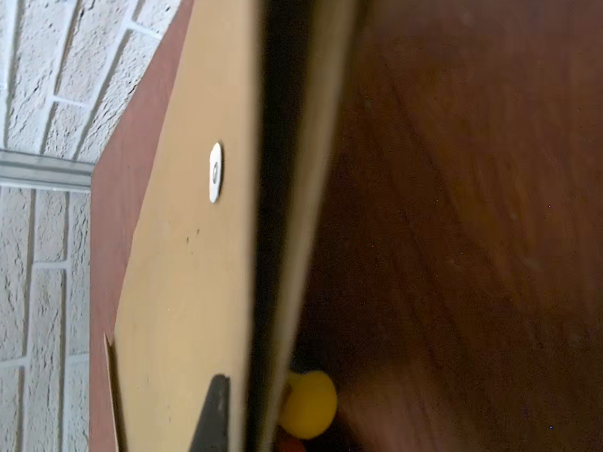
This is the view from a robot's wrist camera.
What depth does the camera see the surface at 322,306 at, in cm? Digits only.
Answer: 13.3
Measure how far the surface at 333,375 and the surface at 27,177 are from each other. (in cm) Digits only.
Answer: 51.3
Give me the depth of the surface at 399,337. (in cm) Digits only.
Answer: 11.3
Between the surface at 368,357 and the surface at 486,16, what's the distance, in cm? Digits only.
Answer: 9.6
